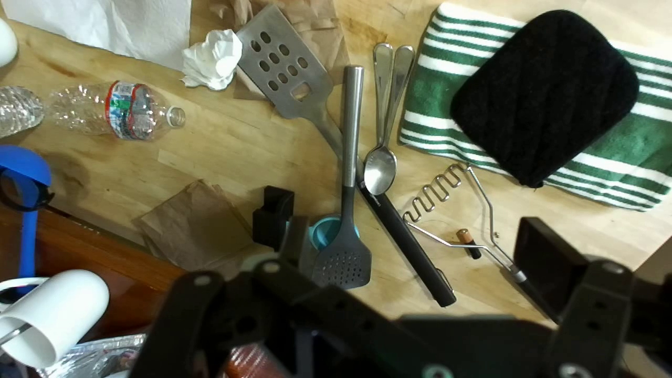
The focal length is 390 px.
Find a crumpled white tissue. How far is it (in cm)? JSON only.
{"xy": [212, 59], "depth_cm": 46.8}
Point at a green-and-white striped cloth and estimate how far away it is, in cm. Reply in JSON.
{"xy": [428, 100], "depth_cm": 46.5}
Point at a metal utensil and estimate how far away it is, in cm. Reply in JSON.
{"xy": [16, 333], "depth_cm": 43.9}
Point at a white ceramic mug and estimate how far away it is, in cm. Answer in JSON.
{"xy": [69, 310], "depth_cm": 45.5}
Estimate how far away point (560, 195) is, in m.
0.50
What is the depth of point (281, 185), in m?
0.58
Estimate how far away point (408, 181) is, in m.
0.54
